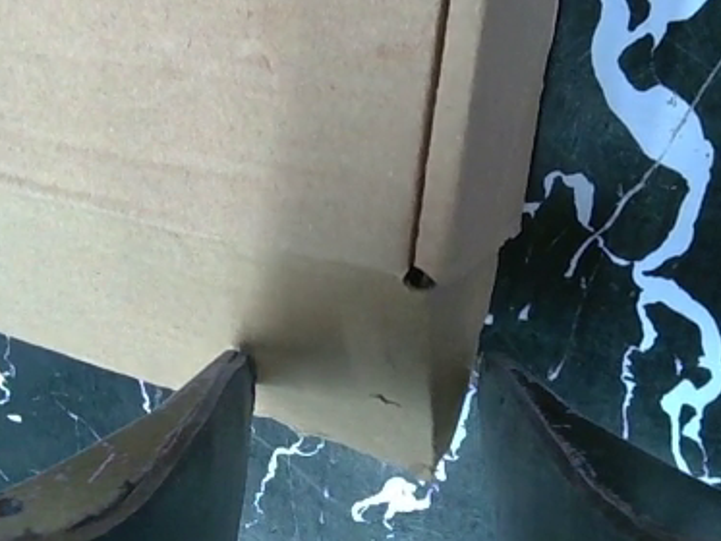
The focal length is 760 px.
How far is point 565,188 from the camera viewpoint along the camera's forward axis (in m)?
0.155

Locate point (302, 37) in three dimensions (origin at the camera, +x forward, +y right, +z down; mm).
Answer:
(116, -9, -35)

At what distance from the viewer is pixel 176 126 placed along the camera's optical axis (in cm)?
13.0

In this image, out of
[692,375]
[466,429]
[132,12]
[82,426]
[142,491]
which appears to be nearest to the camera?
[142,491]

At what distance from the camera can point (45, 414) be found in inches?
9.42

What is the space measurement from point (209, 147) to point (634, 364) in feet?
0.312

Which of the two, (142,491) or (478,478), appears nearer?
(142,491)

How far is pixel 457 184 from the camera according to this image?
0.111 metres

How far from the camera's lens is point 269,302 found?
134 mm

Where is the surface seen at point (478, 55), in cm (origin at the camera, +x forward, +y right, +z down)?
(10.6, 1.7, -3.0)

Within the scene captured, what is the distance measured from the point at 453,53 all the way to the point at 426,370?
5.1 cm

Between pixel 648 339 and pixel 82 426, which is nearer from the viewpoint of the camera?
pixel 648 339

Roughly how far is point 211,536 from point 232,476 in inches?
0.71

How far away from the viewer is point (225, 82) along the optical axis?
124 millimetres

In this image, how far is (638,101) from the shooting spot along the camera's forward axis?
0.146m

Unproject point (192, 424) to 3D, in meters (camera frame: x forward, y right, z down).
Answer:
(0.105, -0.023, 0.021)

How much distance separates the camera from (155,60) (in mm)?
129

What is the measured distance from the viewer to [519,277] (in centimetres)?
16.3

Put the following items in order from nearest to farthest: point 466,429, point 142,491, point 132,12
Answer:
point 142,491 < point 132,12 < point 466,429

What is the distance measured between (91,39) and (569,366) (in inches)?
4.48

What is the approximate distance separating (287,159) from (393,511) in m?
0.104

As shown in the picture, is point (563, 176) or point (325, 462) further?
point (325, 462)

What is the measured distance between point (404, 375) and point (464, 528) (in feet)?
0.228
